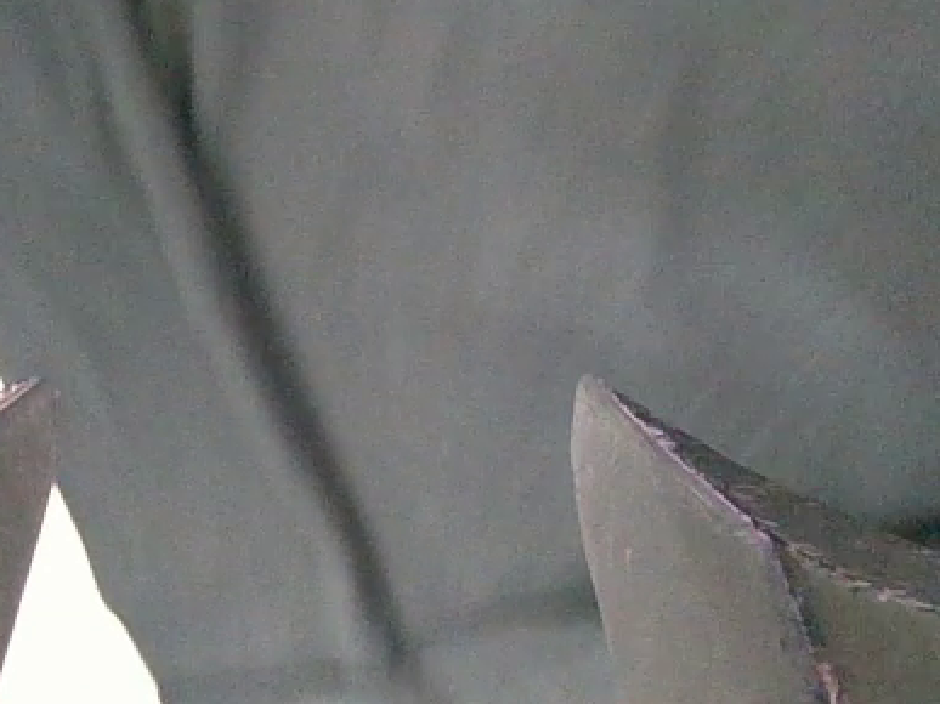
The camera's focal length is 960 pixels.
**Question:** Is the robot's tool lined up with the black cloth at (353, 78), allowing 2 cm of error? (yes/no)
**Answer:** no

